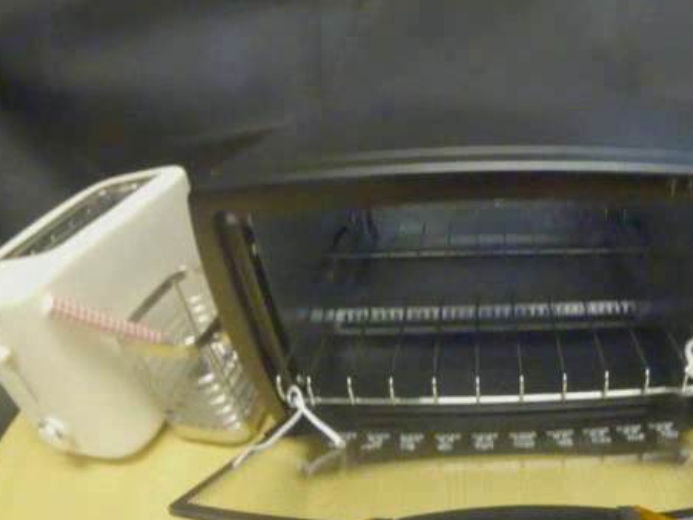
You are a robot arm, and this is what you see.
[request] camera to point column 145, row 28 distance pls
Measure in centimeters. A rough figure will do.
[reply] 50 centimeters.
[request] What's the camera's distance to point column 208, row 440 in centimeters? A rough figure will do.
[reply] 34 centimeters.
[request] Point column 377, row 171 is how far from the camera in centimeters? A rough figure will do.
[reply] 20 centimeters.
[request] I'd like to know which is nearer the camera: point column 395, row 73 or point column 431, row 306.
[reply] Point column 431, row 306.
